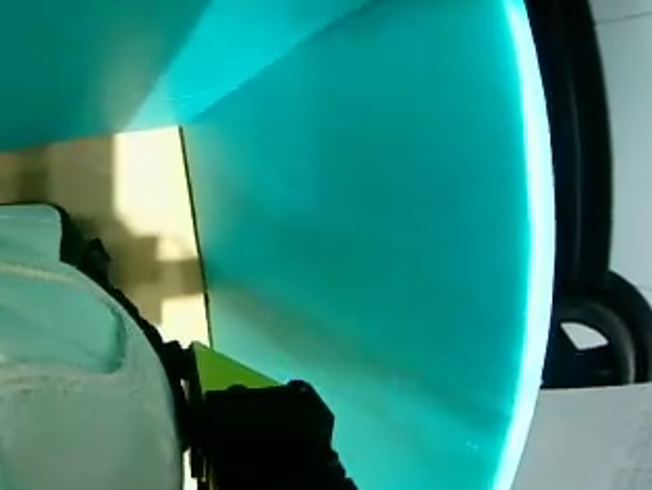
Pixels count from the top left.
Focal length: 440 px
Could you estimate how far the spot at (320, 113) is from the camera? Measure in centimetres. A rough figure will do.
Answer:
9 centimetres.
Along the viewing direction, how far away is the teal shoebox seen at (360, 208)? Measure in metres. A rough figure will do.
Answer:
0.09 metres.
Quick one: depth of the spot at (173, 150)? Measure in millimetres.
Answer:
158 millimetres.
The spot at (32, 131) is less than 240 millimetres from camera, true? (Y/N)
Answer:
Y.
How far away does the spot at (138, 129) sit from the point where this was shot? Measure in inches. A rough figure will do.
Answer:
6 inches.
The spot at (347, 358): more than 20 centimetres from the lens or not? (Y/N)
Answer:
N.
